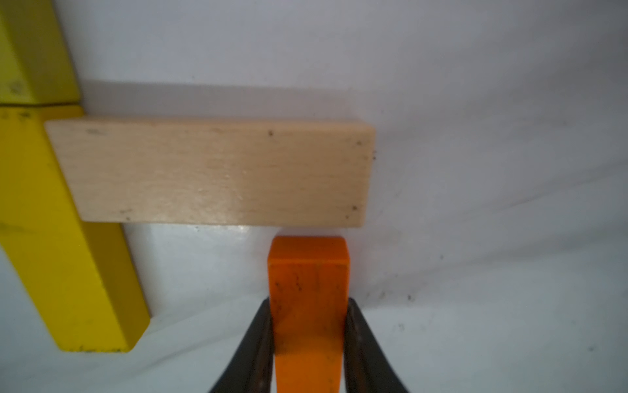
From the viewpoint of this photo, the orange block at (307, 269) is 0.071 m away.
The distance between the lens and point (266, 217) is 0.067 m.
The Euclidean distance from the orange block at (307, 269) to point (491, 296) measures 0.087 m.
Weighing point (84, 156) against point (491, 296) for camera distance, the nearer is point (84, 156).
